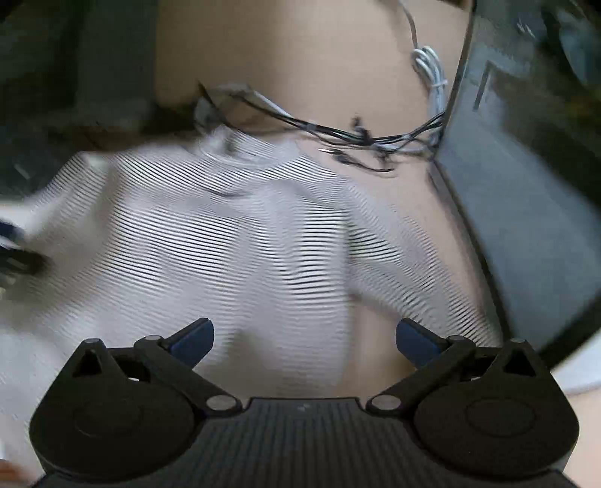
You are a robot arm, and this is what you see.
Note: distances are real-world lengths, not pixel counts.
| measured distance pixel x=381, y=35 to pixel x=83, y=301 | 472 millimeters. |
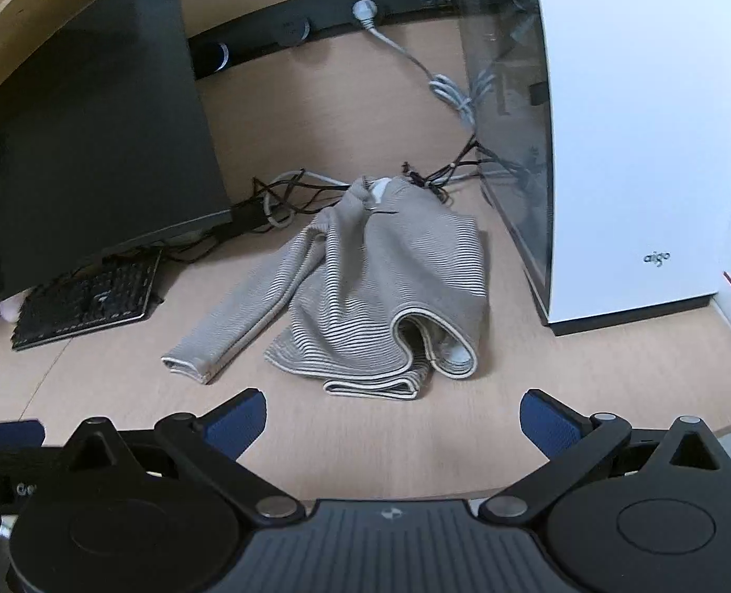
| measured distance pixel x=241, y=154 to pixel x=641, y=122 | 606 millimeters. |
